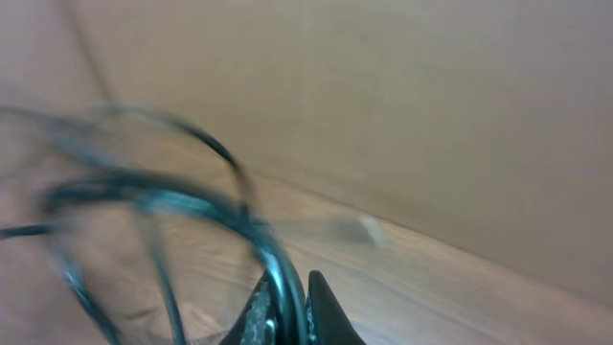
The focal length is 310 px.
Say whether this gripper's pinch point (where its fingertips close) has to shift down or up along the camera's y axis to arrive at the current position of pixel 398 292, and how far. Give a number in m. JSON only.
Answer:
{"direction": "down", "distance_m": 0.213}

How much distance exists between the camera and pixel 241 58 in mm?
656

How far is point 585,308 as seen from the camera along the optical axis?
1.987 ft

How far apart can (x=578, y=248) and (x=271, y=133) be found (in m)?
0.664

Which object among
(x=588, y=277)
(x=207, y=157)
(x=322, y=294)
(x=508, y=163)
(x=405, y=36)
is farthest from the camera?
(x=207, y=157)

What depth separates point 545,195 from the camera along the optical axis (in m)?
0.541

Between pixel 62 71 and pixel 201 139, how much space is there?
451 mm

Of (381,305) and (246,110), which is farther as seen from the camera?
(246,110)

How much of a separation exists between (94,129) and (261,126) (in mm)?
657

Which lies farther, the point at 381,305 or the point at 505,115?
the point at 381,305

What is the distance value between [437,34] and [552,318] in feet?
1.888

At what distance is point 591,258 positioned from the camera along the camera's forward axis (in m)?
0.577

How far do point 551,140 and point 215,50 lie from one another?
64.8 cm

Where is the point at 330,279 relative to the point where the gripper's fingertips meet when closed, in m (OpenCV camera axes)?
(0.058, 0.192, 0.557)

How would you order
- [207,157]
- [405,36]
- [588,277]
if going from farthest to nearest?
[207,157] → [588,277] → [405,36]

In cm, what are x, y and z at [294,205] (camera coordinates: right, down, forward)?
(-2.3, 8.8, 79.7)

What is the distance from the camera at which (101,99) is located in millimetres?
1028

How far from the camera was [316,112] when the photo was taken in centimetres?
65.8

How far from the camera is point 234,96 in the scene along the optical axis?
2.418 feet

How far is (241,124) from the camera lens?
786 mm

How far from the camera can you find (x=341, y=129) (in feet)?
2.159

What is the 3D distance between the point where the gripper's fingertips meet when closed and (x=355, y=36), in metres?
0.503

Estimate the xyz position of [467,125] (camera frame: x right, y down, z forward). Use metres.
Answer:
(0.279, -0.078, 0.526)

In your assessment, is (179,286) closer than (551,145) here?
No

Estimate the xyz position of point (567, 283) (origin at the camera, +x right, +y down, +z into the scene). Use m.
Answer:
(0.545, 0.232, 0.636)

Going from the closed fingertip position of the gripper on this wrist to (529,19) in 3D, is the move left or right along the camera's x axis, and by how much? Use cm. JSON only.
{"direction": "right", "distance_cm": 29.3}

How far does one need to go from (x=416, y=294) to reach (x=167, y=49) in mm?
784
